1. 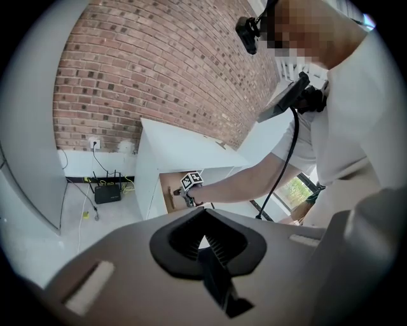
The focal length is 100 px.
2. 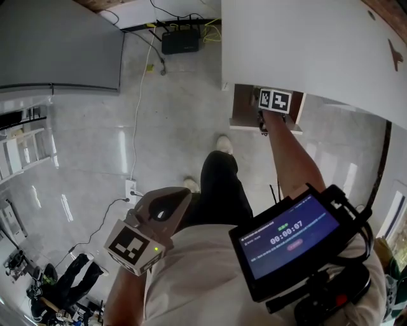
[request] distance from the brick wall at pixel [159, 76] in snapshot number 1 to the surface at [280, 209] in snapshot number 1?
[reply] 2730 mm
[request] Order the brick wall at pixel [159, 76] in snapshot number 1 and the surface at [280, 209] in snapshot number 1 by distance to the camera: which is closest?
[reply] the brick wall at pixel [159, 76] in snapshot number 1
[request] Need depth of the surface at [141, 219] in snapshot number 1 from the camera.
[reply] 734 mm
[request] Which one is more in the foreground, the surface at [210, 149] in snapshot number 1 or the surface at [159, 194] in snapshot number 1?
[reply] the surface at [159, 194] in snapshot number 1
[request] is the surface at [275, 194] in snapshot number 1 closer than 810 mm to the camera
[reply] no
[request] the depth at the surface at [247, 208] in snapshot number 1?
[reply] 1685 mm
